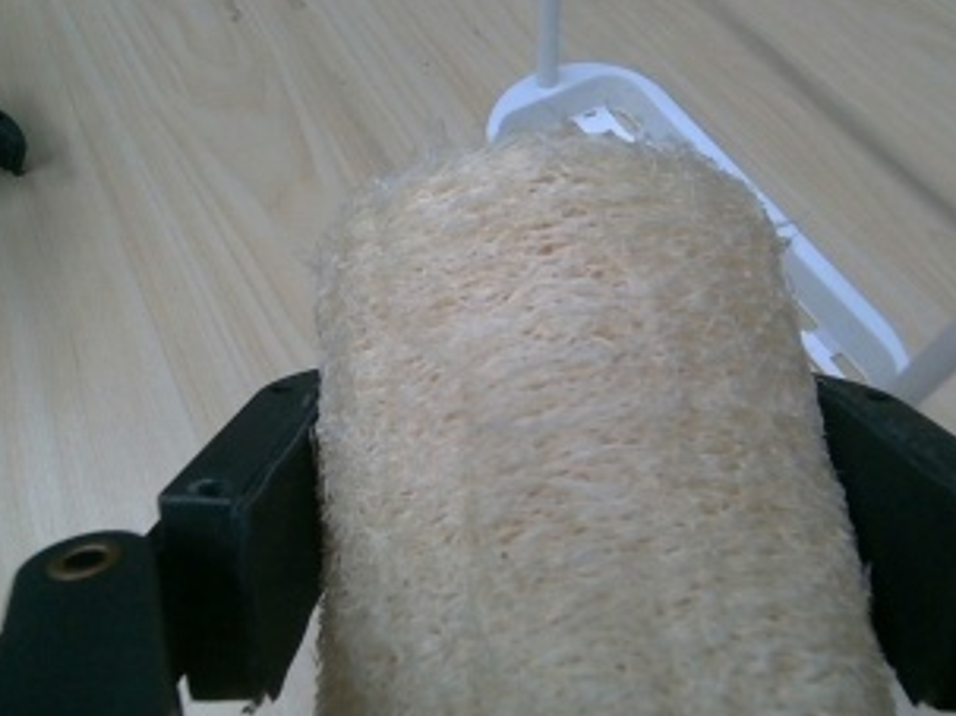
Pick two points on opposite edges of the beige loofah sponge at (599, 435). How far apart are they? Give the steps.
True size ≈ 5.8 cm
Opposite edges: (320, 435), (821, 435)
Size in the image = 821 − 320 = 501 px
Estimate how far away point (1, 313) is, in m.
0.23
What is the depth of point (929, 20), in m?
0.28
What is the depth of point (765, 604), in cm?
6.4
